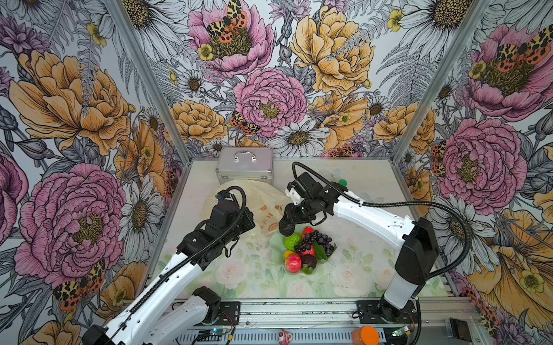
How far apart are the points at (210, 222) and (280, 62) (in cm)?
70.2
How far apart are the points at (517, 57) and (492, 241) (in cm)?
55.8
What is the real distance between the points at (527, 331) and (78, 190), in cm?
130.3
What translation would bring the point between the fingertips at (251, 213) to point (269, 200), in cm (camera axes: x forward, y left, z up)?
12.9, -5.7, 3.3
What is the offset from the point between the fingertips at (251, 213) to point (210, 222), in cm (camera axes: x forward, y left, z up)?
-21.4, 7.2, 1.0
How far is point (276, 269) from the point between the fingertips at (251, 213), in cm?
26.3
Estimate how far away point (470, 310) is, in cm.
77.5
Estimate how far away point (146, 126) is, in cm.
92.0
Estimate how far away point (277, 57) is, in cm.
88.4
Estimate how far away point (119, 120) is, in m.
0.765
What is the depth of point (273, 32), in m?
0.814
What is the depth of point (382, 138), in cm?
119.0
